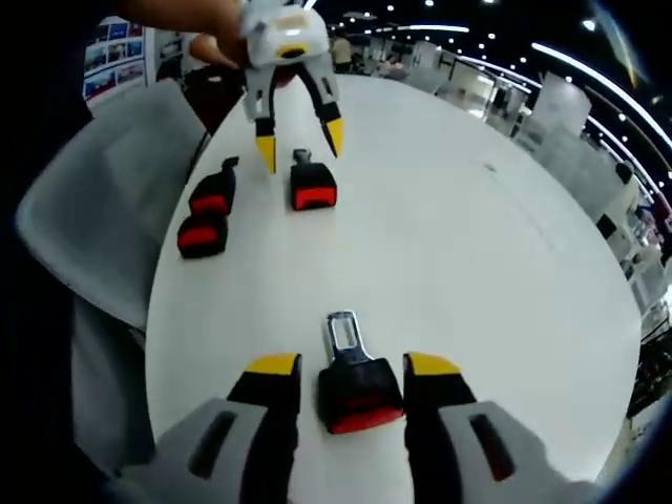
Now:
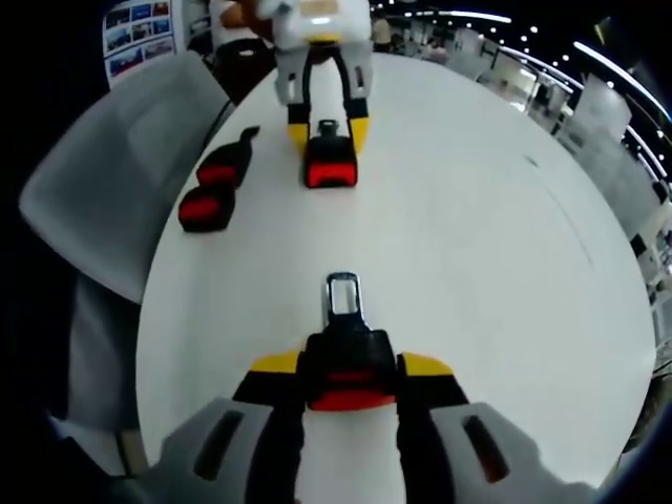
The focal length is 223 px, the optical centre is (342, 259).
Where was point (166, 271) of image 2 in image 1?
[168, 296]
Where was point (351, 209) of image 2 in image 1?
[333, 228]
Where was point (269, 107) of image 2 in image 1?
[244, 136]
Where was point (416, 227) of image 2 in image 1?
[391, 238]
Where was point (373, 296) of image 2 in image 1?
[363, 299]
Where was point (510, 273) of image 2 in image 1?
[479, 267]
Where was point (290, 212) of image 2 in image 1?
[280, 234]
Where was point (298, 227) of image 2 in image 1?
[289, 247]
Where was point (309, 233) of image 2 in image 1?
[300, 252]
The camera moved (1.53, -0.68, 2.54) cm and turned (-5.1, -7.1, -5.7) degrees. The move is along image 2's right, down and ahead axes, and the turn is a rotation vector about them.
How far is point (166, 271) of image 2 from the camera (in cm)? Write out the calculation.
In image 1: (168, 296)
Lens distortion: too large to triangulate
Depth by eye ≈ 15.8 cm
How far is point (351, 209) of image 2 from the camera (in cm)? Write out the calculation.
In image 1: (333, 228)
Lens distortion: small
With the camera's turn undone = (333, 228) rotated by (5.1, 7.1, 5.7) degrees = (365, 208)
Shift in x = 365 - 351 = 14 px
Pixels from centre = 365 - 342 = 23 px
Depth = (focal length × move right - pixels from centre × move ahead) / shift = (223 × 1.53 - 23 × 2.54) / 14 = (341.19 - 58.42) / 14 = 282.77 / 14 = 20.2 cm
